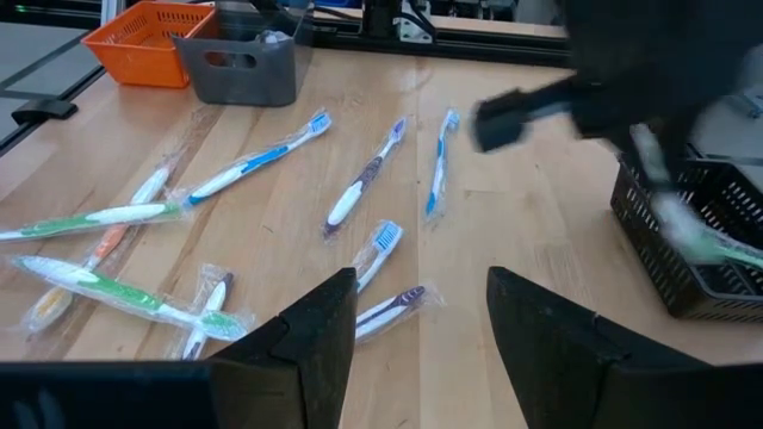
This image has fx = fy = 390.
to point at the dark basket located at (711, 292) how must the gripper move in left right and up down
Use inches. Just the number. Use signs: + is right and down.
(8.2, 3.2)
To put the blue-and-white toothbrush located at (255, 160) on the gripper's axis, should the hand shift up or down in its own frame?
down
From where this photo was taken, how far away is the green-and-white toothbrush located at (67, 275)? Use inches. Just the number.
10.5
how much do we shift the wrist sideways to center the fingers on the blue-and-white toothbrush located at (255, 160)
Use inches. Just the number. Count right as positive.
-5.6
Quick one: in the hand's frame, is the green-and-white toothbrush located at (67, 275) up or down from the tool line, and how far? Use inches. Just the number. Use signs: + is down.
3.0
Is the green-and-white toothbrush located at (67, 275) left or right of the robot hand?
left
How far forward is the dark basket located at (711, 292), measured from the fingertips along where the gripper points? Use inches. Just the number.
5.0
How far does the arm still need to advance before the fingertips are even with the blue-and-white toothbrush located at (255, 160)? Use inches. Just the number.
11.4
